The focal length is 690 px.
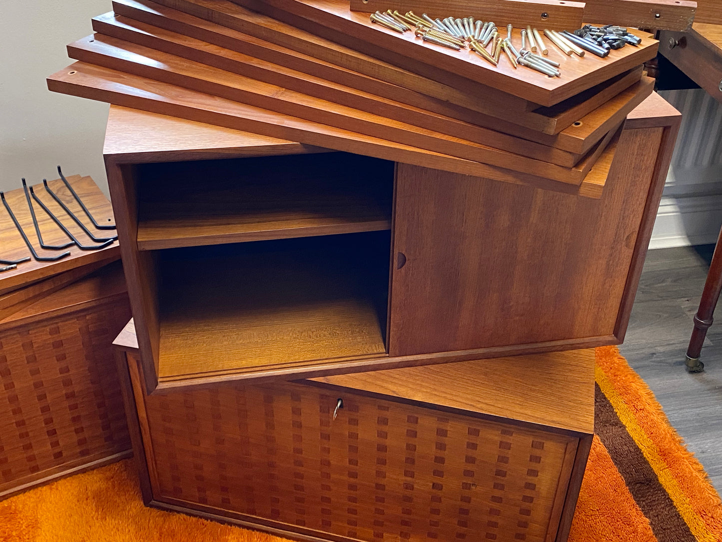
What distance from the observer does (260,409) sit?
1.10 metres

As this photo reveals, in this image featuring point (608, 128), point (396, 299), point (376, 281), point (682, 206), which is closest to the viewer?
point (608, 128)

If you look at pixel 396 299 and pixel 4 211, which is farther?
pixel 4 211

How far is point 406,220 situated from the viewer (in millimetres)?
893

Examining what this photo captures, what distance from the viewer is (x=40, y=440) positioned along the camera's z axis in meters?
1.27

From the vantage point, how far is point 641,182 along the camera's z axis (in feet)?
2.99

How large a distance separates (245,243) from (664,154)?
717mm

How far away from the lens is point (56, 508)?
4.17 ft

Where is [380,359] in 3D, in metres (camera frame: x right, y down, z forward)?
(0.03, 0.13, 1.03)

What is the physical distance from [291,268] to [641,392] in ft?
2.81

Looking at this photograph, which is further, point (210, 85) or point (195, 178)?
point (195, 178)

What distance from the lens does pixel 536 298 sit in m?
1.00

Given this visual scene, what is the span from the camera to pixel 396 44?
2.52 ft

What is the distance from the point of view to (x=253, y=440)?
1143mm

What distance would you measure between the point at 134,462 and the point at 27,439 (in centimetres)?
20

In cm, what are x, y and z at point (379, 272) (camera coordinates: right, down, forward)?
(3, 0, 118)

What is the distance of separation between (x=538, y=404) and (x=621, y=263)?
0.24 metres

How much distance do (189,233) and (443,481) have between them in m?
0.56

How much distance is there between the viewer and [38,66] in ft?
4.60

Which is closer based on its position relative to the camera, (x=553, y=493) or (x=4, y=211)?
(x=553, y=493)

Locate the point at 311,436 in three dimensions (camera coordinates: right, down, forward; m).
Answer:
(-0.08, 0.27, 1.11)

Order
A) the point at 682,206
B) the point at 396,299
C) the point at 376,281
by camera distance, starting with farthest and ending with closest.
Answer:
the point at 682,206 > the point at 376,281 > the point at 396,299

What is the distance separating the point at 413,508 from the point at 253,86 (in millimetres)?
715
